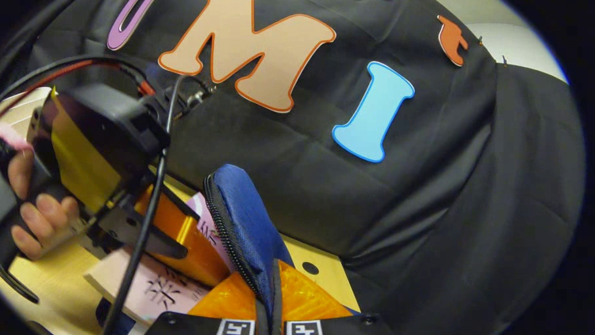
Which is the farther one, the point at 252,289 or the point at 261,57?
the point at 261,57

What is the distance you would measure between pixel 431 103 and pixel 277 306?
69.7 cm

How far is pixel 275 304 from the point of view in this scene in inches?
2.96

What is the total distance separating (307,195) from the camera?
57.9cm

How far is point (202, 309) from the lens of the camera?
65mm

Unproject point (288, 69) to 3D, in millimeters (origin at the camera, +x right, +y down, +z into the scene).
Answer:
(-14, -265, 451)

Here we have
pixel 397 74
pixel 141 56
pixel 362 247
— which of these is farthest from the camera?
pixel 362 247

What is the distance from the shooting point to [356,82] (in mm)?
495

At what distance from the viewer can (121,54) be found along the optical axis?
0.335 metres

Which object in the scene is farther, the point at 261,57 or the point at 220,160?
the point at 220,160

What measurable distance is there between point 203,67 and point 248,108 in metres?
0.171

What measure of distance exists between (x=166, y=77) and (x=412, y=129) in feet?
2.301

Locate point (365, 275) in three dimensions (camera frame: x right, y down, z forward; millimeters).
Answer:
(277, 463, 679)

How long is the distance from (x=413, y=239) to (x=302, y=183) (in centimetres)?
47.7

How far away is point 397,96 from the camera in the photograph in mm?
517

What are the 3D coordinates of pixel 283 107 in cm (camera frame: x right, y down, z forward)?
(-3.2, -16.5, 48.9)

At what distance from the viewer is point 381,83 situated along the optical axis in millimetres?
504

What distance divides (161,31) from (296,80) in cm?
40.6

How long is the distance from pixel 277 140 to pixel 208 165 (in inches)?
8.21

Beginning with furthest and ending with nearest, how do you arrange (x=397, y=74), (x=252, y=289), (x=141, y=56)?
1. (x=397, y=74)
2. (x=141, y=56)
3. (x=252, y=289)

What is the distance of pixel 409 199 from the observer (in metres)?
0.599

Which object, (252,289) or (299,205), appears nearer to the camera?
(252,289)

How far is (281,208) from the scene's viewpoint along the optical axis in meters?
0.591
